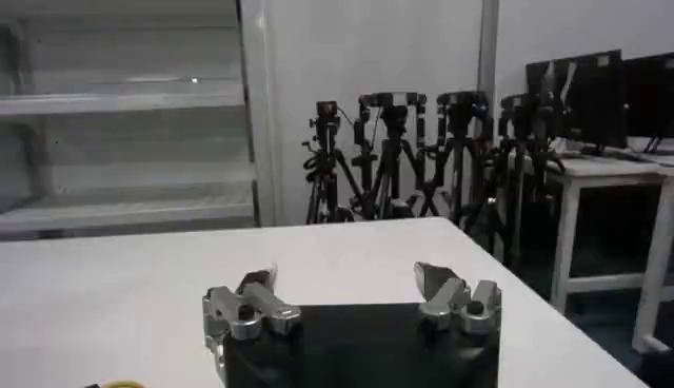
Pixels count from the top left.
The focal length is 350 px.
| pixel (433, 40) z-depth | 170 centimeters. |
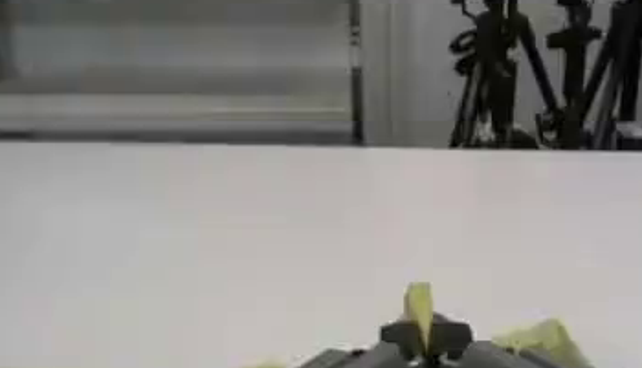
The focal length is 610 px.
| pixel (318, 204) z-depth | 51 centimeters. |
